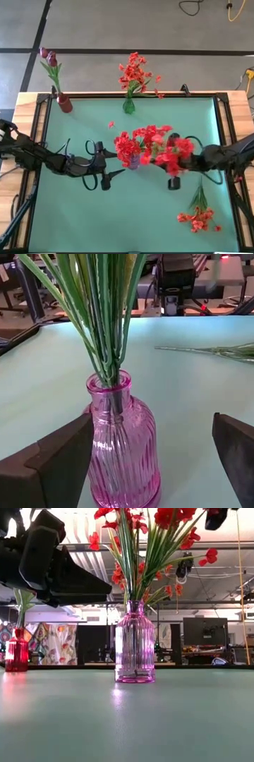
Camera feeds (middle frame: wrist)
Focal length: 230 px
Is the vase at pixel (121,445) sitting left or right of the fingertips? left
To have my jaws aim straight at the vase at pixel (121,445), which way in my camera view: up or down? down
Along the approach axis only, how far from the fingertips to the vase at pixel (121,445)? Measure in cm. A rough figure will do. approximately 3 cm
